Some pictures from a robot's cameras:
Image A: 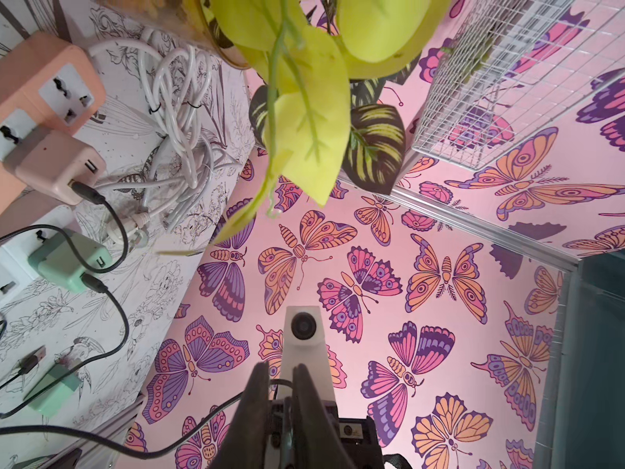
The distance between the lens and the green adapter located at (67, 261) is 0.206 meters.
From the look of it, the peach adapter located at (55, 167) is 0.164 meters from the camera.
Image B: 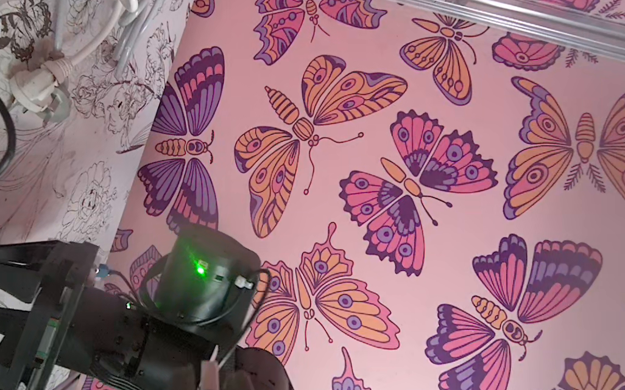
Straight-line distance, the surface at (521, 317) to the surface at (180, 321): 0.573 meters.
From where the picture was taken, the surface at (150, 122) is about 0.612 meters away.
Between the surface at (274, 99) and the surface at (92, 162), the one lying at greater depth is the surface at (274, 99).
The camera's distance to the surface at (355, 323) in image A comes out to 0.720 meters.
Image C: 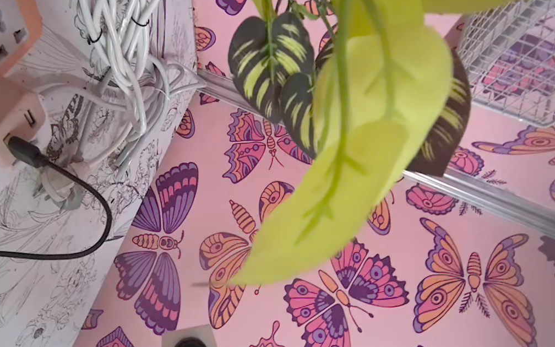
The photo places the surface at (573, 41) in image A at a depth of 0.368 meters.
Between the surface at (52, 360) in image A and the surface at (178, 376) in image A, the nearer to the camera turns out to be the surface at (52, 360) in image A.
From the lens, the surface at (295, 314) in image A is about 0.237 meters away.
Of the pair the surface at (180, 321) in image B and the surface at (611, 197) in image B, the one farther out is the surface at (611, 197) in image B.
